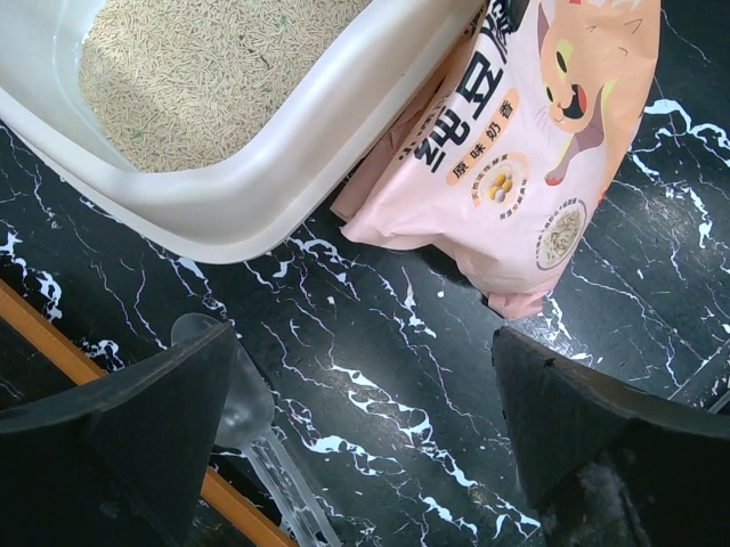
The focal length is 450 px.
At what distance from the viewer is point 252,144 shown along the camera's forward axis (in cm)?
22.7

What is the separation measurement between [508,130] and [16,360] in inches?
16.72

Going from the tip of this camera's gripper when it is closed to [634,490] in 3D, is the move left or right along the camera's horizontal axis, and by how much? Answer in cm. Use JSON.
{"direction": "right", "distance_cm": 4.5}

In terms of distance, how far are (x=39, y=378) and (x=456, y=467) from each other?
36.0 centimetres

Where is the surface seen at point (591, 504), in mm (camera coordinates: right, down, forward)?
(43, 43, 84)

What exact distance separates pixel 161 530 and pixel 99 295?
0.336 meters

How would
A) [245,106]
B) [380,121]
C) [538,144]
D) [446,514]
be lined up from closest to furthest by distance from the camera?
1. [538,144]
2. [380,121]
3. [245,106]
4. [446,514]

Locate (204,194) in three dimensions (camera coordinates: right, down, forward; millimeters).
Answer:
(-81, -42, 221)

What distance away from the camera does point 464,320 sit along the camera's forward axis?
1.205 ft

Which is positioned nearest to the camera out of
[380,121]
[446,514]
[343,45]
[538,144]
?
[343,45]

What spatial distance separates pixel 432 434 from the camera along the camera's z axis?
0.371 metres

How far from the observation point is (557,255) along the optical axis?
0.993 feet

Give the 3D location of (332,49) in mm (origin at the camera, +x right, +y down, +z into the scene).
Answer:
(-17, -114, 221)

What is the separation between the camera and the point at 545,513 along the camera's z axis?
0.105 meters

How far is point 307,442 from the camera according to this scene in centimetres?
37.5

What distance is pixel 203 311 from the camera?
375mm

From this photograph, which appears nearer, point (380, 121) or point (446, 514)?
point (380, 121)

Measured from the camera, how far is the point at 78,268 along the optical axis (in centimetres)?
37.7

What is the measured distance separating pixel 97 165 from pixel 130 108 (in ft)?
0.531

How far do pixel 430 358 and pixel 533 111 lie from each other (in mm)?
209

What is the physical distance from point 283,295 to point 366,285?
7.0cm

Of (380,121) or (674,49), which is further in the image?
(674,49)

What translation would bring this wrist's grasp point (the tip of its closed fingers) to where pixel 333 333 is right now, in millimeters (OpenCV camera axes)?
(-26, 27, 222)

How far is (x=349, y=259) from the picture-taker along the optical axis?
0.369m

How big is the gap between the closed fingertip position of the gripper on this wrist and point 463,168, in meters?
0.120

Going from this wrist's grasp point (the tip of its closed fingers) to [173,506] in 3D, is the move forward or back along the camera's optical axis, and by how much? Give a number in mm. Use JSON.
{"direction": "back", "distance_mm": 46}

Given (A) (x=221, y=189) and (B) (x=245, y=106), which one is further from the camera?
(B) (x=245, y=106)
